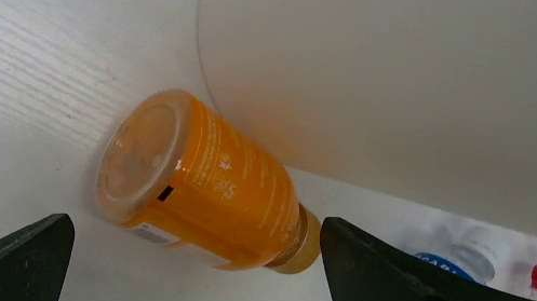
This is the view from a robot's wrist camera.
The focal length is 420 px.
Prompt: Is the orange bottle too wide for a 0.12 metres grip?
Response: No

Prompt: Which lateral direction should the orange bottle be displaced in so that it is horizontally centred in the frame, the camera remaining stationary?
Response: Right

